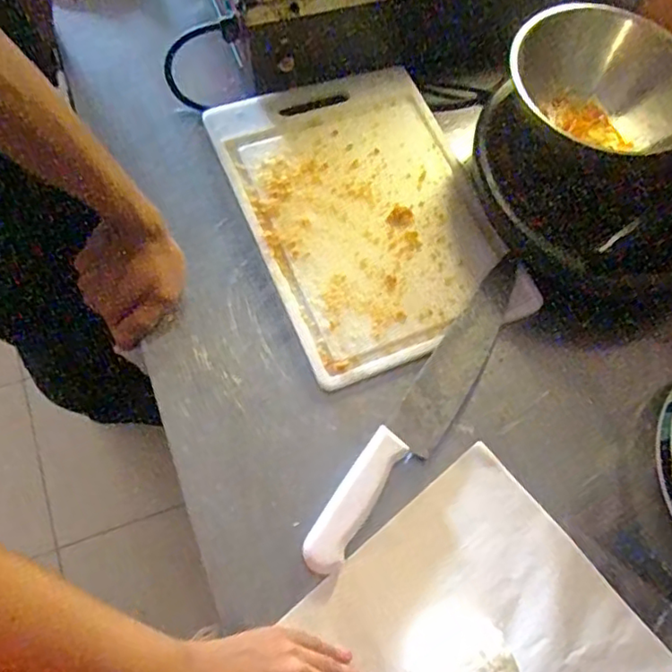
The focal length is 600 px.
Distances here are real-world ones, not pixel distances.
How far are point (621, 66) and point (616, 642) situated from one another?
0.528 meters

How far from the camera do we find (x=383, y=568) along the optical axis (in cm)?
49.3

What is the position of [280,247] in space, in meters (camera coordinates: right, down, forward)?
(-0.055, -0.087, 0.604)

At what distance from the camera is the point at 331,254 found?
606 mm

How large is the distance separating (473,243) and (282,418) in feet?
0.874

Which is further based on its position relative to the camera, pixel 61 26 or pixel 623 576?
pixel 61 26

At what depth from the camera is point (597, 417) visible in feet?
1.866

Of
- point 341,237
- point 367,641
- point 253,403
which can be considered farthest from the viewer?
point 341,237

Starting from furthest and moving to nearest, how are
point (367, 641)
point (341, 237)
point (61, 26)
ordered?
point (61, 26) > point (341, 237) > point (367, 641)

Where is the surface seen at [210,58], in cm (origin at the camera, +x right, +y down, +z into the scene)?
(-13.6, -30.0, 66.9)

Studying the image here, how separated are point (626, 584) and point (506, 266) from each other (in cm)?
31.4

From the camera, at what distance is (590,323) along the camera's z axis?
59.8 cm

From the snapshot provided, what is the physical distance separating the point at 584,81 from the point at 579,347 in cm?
28.0

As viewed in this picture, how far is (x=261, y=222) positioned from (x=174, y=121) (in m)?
0.173

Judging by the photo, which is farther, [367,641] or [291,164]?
[291,164]

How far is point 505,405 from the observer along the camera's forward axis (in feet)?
1.852

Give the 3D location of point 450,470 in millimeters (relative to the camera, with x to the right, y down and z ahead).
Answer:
(101, 119, 525)

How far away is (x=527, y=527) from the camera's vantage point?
50.7 centimetres

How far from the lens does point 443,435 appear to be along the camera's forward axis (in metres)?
0.542

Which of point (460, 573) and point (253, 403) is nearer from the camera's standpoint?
point (460, 573)

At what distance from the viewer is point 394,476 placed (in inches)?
20.89

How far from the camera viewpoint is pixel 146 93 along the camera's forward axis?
70.1 centimetres

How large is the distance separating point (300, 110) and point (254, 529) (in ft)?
1.468
